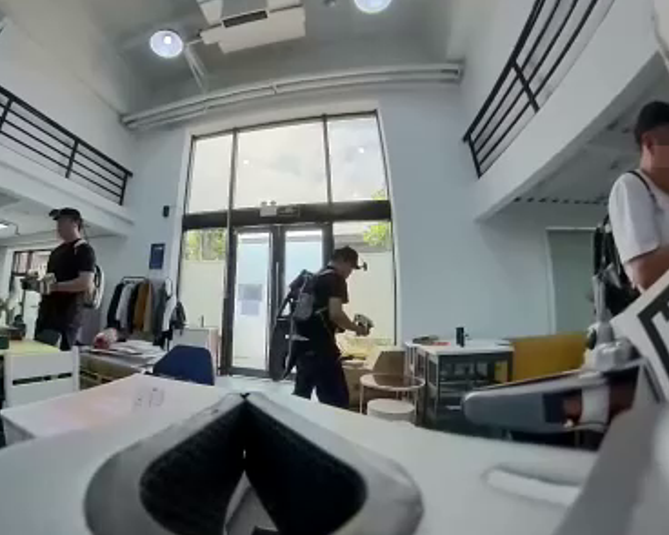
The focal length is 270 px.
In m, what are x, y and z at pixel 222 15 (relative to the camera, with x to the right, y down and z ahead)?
(-1.209, -3.362, 2.624)

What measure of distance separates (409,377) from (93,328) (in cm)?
498.7

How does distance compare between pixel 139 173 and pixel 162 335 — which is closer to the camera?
pixel 162 335

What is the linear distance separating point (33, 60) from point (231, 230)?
4.253 metres

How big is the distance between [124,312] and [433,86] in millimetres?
6348

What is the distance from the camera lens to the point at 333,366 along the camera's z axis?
1.907 m

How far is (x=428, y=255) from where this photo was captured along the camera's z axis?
4035mm

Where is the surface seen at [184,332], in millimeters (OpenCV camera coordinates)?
(-2165, 995, 3579)

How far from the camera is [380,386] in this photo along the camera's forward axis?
2666 mm

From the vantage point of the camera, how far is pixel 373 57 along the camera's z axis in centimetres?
428.6

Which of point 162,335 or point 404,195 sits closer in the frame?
point 162,335

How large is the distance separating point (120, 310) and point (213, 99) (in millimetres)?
3959

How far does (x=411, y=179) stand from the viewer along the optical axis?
13.829ft

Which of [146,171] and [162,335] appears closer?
[162,335]

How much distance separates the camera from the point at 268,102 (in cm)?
432.7

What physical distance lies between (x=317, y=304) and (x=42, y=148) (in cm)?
432.9

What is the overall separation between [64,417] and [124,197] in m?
5.129

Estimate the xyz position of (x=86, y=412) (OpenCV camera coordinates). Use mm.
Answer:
(-699, 456, 539)

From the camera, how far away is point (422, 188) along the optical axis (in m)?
4.191

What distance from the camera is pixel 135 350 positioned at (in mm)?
2736

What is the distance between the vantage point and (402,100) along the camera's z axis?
4444 millimetres
